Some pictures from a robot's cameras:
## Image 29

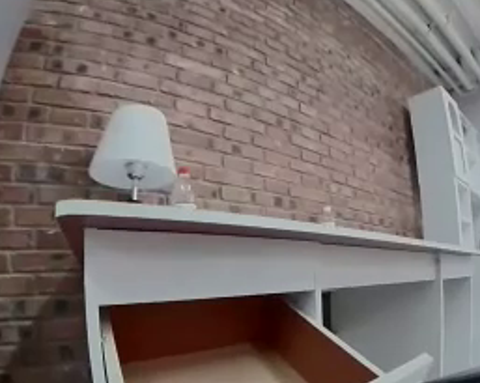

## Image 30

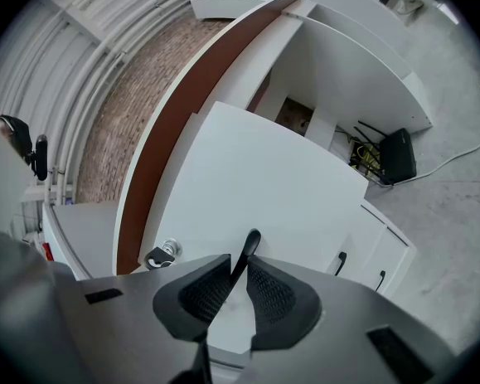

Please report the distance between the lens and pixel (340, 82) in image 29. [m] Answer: 1.52 m.
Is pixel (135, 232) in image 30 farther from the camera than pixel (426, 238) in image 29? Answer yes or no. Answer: No.
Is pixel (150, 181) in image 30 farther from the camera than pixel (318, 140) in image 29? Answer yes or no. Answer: No.
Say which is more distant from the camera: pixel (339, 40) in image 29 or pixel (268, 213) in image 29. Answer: Pixel (339, 40) in image 29.
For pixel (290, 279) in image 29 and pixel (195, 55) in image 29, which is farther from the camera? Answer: Pixel (195, 55) in image 29.
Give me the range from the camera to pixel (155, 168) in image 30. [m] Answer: 0.17 m.
